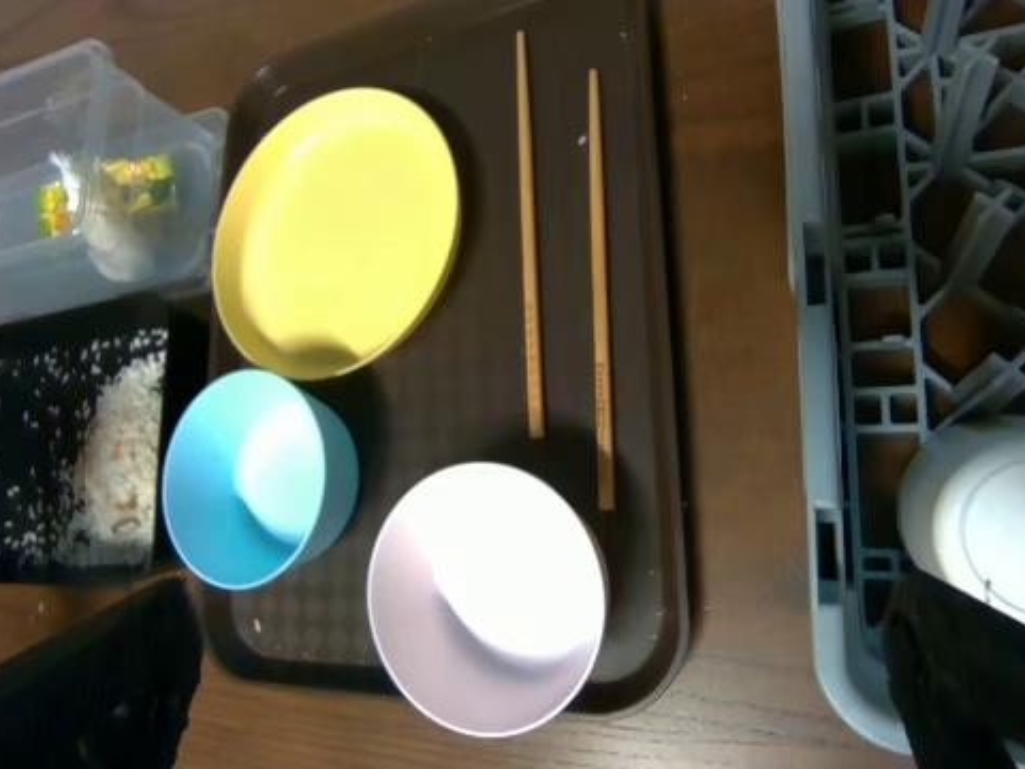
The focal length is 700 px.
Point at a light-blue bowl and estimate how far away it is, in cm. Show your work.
Pixel: (261, 462)
Endpoints: (166, 522), (344, 425)
Apparent size = √((344 - 166)² + (522 - 425)²) = 203 px
Real size ≈ 12.1 cm
Distance from the camera = focal length · real size / apparent size = 700 · 12.1 / 203 = 41.7 cm
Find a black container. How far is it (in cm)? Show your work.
Pixel: (5, 417)
Endpoints: (37, 582), (75, 311)
Apparent size = √((75 - 37)² + (582 - 311)²) = 274 px
Real size ≈ 20.1 cm
Distance from the camera = focal length · real size / apparent size = 700 · 20.1 / 274 = 51.4 cm
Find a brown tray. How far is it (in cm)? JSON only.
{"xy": [432, 404], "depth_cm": 39.1}
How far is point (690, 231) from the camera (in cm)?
34.8
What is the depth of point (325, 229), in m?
0.441
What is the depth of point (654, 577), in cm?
32.6
